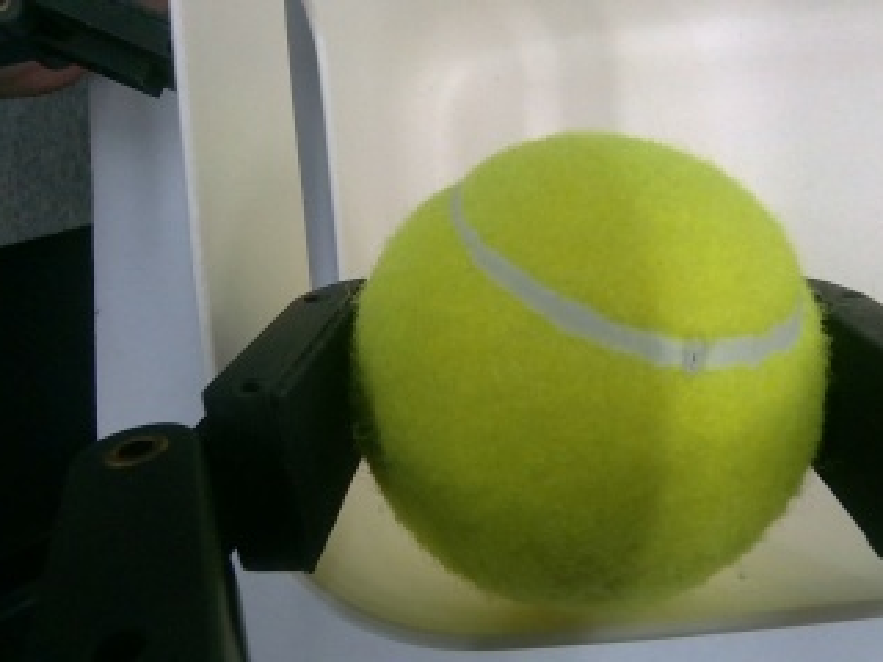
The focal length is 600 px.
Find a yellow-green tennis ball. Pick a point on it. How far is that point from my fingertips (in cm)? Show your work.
Where the fingertips would meet: pixel (579, 365), depth ≈ 11.2 cm
Yellow-green tennis ball: pixel (591, 340), depth ≈ 6.7 cm
Ahead = object depth − fingertip depth = 6.7 − 11.2 = -4.5 cm
Right of the fingertips ≈ -0.2 cm
Down from the fingertips ≈ -0.5 cm
Total distance = √(ahead² + right² + down²) = √((-4.5)² + (-0.2)² + (-0.5)²) = 4.5 cm
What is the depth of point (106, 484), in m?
0.063
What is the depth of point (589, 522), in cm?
6.8
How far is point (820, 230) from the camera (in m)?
0.234
